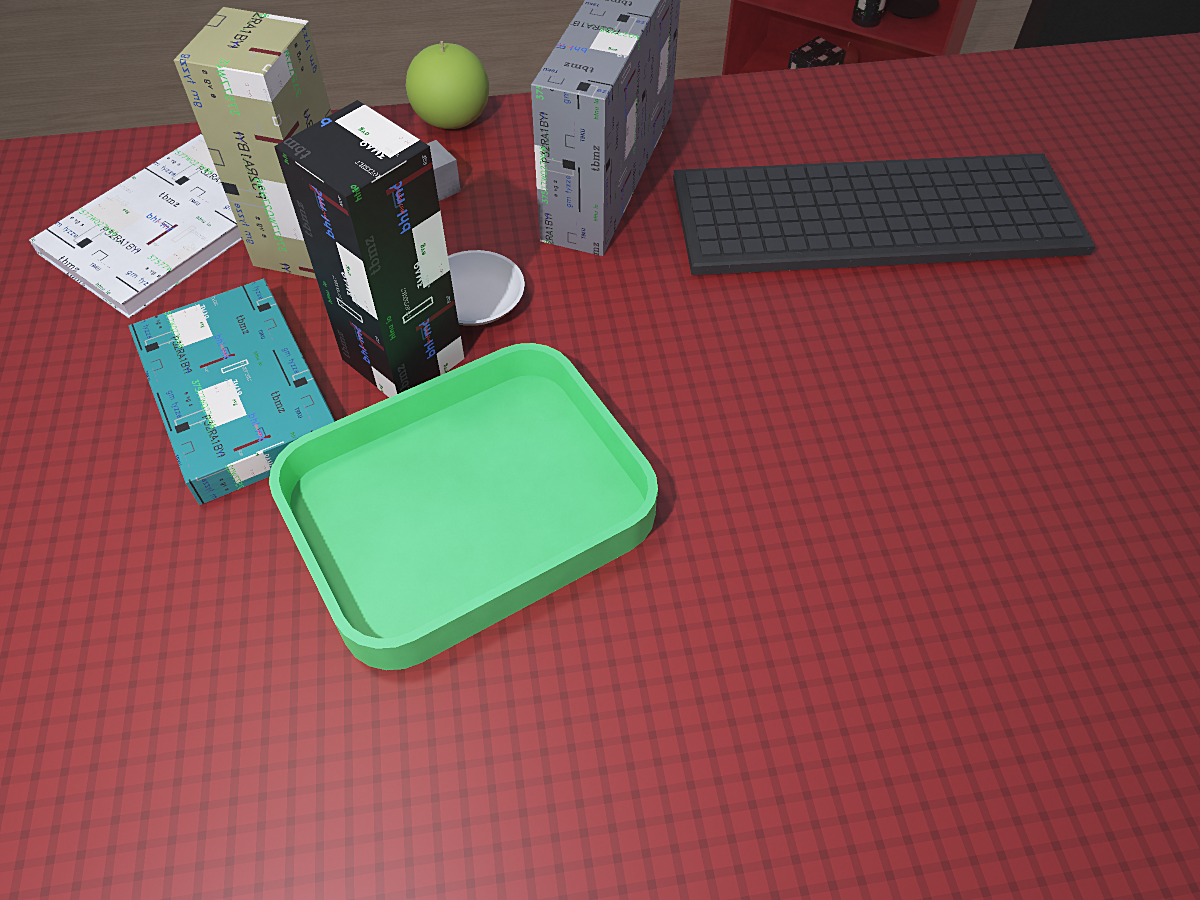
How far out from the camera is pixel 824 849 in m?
0.56

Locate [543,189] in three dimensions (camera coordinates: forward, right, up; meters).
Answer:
(0.808, -0.048, 0.220)

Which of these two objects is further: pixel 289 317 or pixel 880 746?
pixel 289 317

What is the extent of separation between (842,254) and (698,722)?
0.44 m

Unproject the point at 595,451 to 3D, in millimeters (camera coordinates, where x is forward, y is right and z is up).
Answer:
(720, -3, -1)

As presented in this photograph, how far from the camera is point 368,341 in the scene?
0.71 metres

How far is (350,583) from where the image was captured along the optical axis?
65.4 cm

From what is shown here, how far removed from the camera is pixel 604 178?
2.558ft

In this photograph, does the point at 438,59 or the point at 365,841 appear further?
the point at 438,59

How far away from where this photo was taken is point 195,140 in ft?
2.99

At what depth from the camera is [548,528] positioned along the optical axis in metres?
0.68

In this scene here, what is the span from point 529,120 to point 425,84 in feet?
0.37

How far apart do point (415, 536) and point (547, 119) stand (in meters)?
0.34

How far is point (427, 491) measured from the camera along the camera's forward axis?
0.70 m

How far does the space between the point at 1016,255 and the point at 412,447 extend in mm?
550

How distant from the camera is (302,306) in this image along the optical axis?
0.81m

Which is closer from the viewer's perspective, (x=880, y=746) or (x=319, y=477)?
(x=880, y=746)
